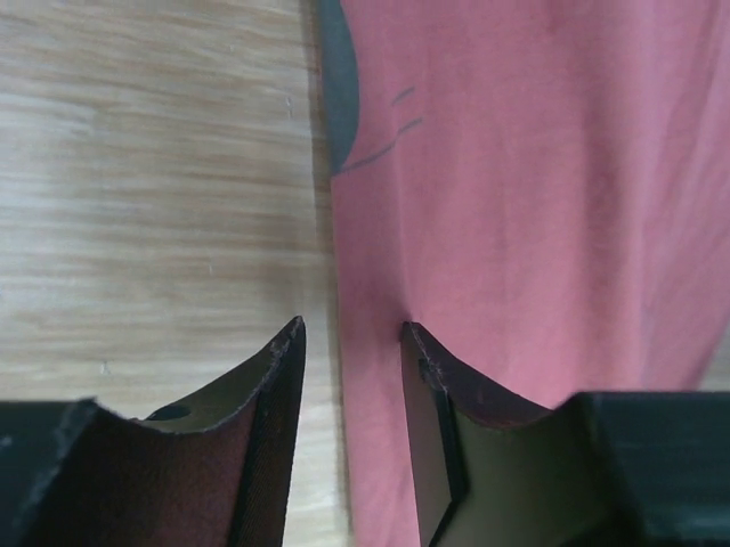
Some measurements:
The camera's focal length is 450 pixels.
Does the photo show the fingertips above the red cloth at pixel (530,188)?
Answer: No.
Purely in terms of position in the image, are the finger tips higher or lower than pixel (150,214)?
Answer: The finger tips are lower in the image.
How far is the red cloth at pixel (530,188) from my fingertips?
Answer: Estimated at 8.0 cm.
